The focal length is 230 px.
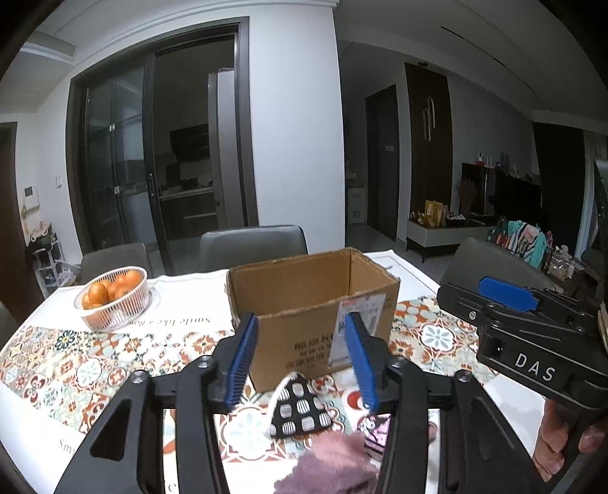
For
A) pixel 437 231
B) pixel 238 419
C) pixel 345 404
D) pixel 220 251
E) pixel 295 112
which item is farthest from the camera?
pixel 437 231

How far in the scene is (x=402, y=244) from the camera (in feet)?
8.82

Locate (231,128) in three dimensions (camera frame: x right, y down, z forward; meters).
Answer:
(-0.467, -0.869, 1.338)

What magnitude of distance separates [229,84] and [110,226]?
1.41 metres

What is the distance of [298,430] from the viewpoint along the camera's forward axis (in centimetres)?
23.0

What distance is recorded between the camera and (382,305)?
1.015 feet

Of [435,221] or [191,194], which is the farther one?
[191,194]

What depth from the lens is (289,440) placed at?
0.776 ft

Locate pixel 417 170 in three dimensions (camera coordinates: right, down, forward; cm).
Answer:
(130.7, -98.3, 225.7)

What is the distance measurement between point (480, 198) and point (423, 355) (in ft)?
10.28

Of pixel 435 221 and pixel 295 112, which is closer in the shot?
pixel 295 112

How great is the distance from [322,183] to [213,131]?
2.887 feet

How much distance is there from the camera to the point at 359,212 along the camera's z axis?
3.60m

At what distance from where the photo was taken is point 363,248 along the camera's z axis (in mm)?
2758

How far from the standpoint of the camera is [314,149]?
136.2 cm

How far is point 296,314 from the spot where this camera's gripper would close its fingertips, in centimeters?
13.7

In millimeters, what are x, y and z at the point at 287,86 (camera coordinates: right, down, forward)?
(-83, -1073, 1169)

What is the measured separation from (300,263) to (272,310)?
10.2 centimetres

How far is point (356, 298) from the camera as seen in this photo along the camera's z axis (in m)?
0.29

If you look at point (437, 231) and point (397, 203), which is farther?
point (397, 203)

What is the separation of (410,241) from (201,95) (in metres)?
3.51

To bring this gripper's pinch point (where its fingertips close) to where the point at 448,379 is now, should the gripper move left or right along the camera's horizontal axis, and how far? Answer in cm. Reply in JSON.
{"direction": "right", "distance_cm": 5.8}

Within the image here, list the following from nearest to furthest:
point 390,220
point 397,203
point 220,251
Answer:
point 220,251 → point 397,203 → point 390,220

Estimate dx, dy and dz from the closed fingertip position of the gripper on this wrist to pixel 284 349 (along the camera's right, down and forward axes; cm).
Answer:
(-2.1, 8.0, 15.1)

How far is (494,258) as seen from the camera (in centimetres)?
45.0

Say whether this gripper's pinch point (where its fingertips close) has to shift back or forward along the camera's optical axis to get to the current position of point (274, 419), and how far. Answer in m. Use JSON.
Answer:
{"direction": "forward", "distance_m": 0.099}

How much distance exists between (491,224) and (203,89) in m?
4.42
